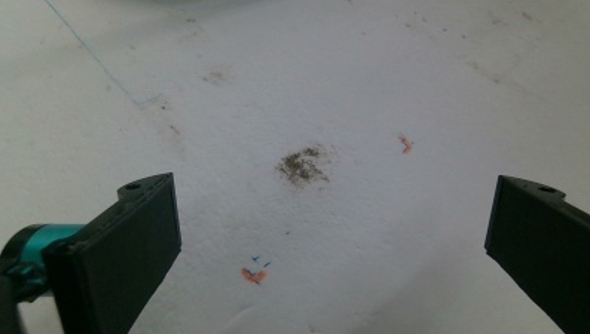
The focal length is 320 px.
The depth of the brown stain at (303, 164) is 15.2 cm.
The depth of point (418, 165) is 15.8 cm.
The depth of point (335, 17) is 22.3 cm.
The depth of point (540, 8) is 26.2 cm.
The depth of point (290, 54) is 19.6 cm.
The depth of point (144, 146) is 14.9 cm.
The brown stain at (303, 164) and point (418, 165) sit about 5.7 cm from each other.
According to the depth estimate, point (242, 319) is 11.3 cm from the camera.
